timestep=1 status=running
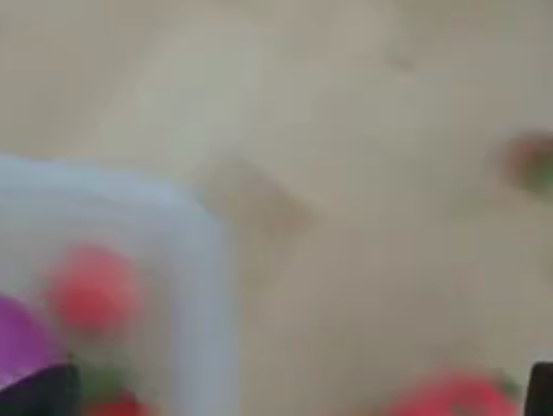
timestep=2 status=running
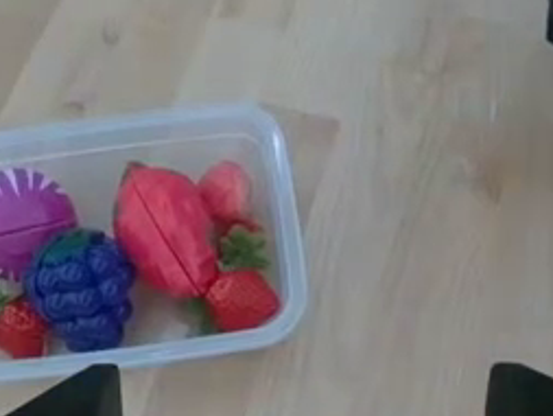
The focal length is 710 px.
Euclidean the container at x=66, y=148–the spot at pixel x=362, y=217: 0.155 m
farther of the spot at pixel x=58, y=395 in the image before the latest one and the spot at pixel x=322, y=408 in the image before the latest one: the spot at pixel x=322, y=408 in the image before the latest one
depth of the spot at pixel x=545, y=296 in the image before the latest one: 0.336 m
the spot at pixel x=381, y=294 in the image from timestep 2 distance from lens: 0.358 m
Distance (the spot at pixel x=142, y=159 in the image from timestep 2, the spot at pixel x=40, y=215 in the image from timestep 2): 0.058 m
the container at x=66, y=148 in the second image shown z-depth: 0.345 m
